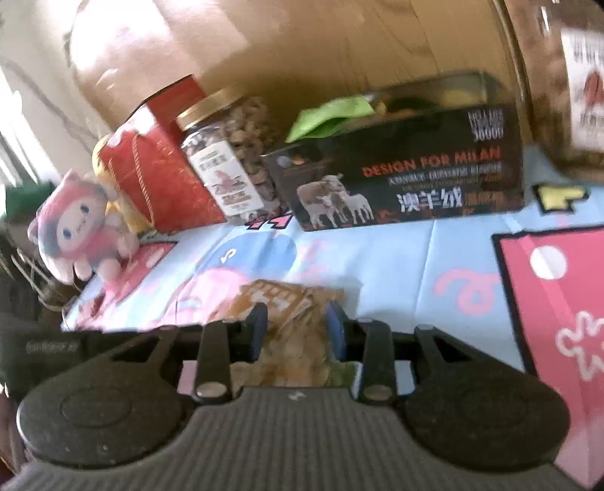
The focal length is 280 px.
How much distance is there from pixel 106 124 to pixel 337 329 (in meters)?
0.710

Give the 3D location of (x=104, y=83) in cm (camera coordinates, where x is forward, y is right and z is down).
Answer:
(43.5, -41.0, -34.4)

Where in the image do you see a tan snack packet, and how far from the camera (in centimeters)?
(291, 325), 14.0 centimeters

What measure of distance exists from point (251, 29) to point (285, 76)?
0.267ft

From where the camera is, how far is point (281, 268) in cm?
23.3

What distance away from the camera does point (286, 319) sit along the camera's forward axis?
14.3cm

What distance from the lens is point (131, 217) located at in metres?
0.483

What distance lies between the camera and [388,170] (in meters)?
0.182

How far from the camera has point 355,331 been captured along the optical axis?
0.095 metres

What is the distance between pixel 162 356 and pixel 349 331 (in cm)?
6.3

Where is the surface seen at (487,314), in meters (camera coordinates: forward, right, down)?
(0.117, 0.100, 0.037)

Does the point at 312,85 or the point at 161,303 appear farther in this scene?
the point at 312,85

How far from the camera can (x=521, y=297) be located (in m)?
0.111

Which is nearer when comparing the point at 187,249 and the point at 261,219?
the point at 261,219

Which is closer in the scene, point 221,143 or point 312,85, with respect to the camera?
point 221,143

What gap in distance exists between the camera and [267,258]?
0.253 meters

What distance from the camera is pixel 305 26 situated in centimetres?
26.0
